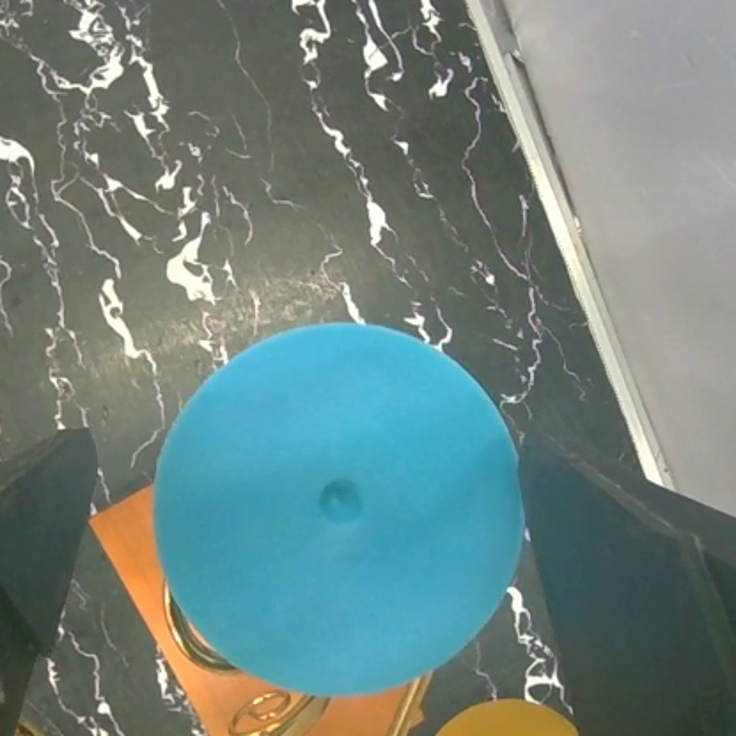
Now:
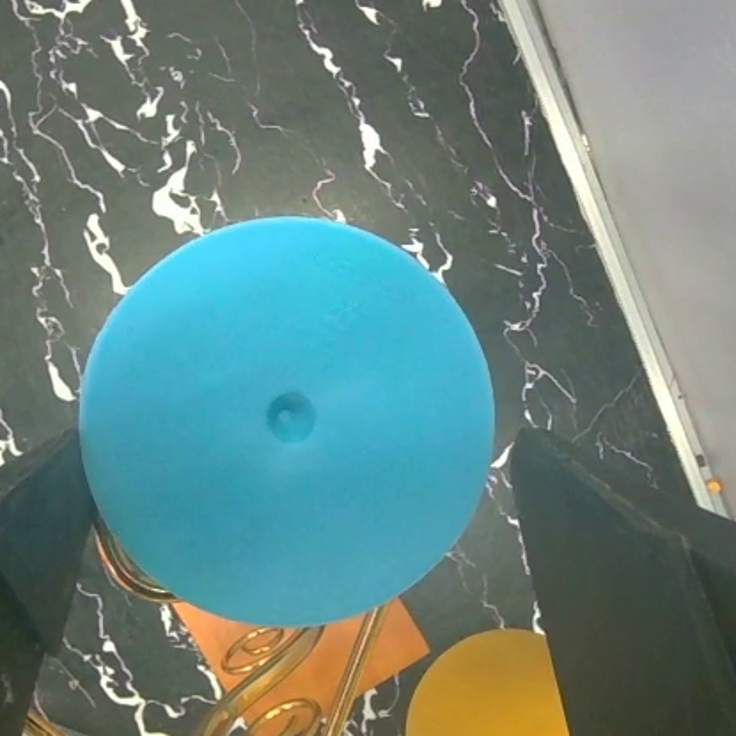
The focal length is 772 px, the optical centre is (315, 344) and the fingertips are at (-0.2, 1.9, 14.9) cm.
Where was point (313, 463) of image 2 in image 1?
[359, 543]
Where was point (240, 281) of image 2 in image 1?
[298, 377]
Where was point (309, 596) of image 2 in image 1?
[353, 667]
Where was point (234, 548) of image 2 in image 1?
[287, 620]
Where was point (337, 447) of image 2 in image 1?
[382, 529]
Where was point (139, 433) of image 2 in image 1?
[204, 510]
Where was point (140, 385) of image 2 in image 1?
[207, 467]
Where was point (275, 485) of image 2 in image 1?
[325, 562]
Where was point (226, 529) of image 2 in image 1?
[279, 601]
